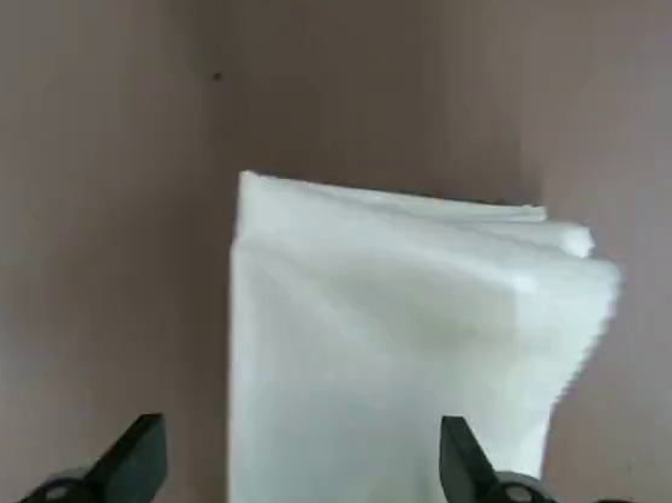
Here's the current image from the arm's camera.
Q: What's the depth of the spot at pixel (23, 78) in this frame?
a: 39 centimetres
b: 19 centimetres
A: b
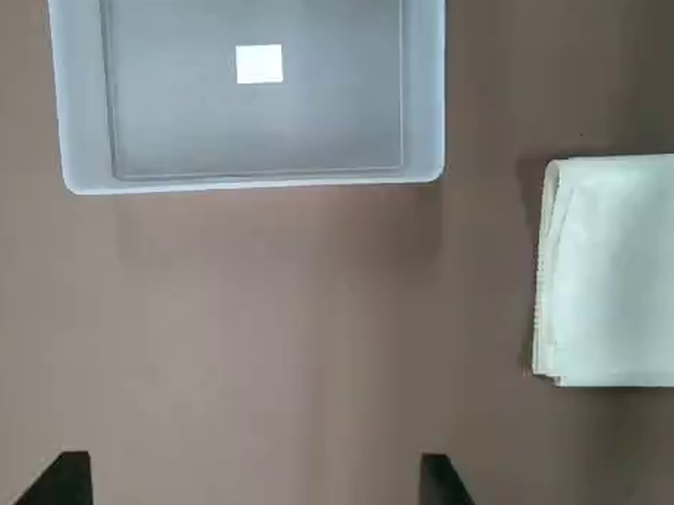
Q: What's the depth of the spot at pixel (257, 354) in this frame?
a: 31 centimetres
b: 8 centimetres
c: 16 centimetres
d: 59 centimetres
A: d
